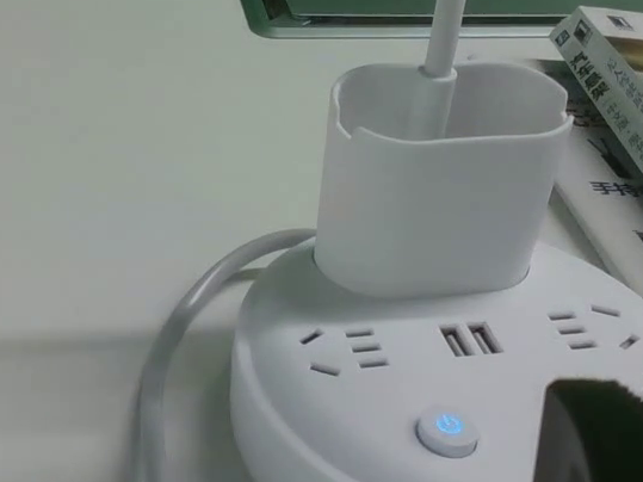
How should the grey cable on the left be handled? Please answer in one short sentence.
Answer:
It should be moved gently, without pulling hard or bending it sharply.
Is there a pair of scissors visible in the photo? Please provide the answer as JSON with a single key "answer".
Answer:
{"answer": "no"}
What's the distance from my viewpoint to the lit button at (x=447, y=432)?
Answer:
28.0 cm
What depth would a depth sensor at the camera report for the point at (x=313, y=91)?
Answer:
48.9 cm
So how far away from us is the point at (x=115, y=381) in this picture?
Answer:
32.6 cm
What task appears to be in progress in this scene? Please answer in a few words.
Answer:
Operating a power strip
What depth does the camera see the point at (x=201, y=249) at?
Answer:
38.3 cm
